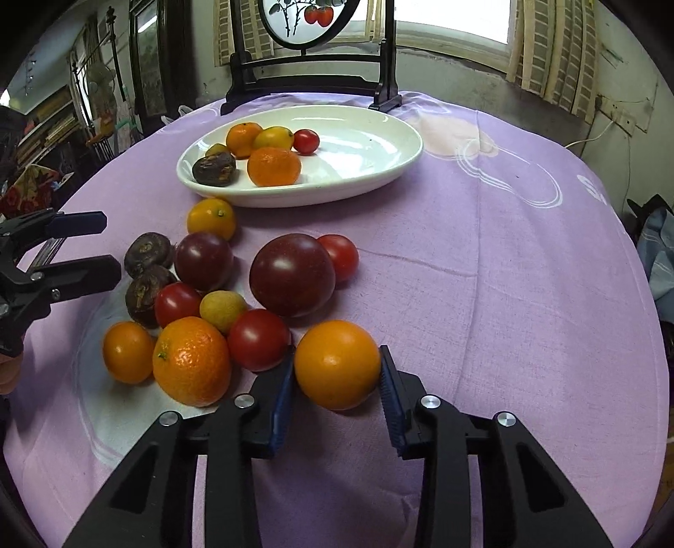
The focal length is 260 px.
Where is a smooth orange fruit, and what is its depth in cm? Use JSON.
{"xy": [337, 365], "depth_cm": 9.4}
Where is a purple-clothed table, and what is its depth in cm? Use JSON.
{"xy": [485, 274], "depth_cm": 15.9}
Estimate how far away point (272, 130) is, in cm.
22.0
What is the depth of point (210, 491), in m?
0.04
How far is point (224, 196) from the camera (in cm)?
16.3
